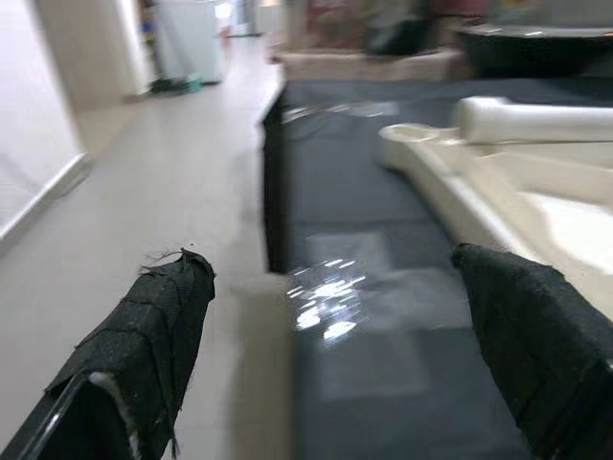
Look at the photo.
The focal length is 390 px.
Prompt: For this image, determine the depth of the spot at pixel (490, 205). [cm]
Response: The depth is 33 centimetres.

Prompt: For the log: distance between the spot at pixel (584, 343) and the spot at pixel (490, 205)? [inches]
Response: I'd say 11 inches.

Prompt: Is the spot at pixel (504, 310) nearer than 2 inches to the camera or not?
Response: no

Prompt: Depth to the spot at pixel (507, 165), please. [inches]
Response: Looks like 16 inches.

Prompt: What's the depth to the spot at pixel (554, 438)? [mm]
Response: It's roughly 67 millimetres from the lens.

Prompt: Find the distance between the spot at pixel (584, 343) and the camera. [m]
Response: Approximately 0.06 metres.

